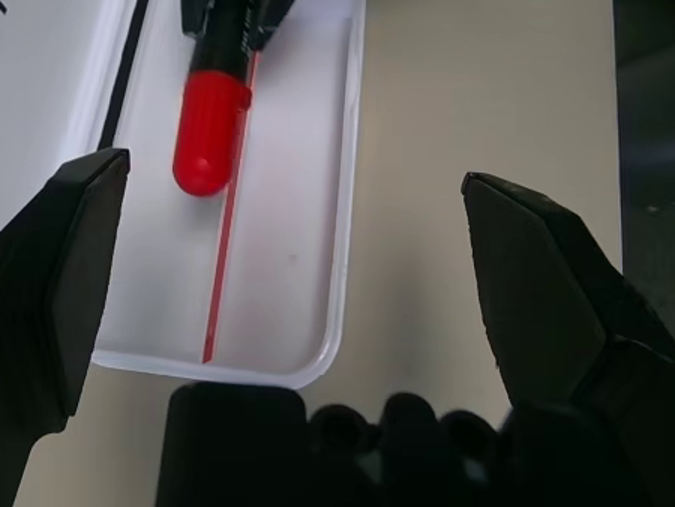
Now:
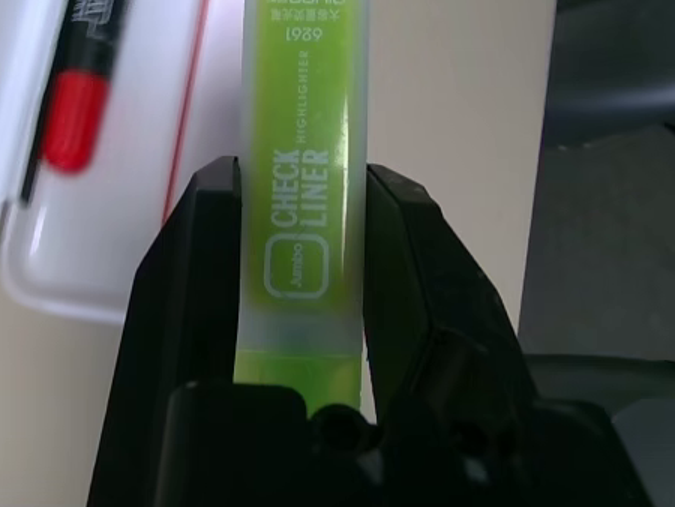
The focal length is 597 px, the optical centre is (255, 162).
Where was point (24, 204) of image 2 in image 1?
hidden
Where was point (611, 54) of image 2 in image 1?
out of view
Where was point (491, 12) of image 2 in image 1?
[545, 38]
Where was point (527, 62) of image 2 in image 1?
[591, 82]
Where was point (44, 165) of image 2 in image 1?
hidden
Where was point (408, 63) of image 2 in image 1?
[464, 94]
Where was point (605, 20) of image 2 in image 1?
out of view
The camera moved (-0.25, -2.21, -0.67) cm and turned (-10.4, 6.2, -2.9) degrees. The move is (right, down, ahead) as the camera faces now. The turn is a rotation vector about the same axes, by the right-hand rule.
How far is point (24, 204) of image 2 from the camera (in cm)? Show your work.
In image 1: hidden, so can't triangulate
Depth by eye: about 19.4 cm
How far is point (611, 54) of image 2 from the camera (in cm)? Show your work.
In image 1: out of view, so can't triangulate
Depth by eye: about 37.0 cm
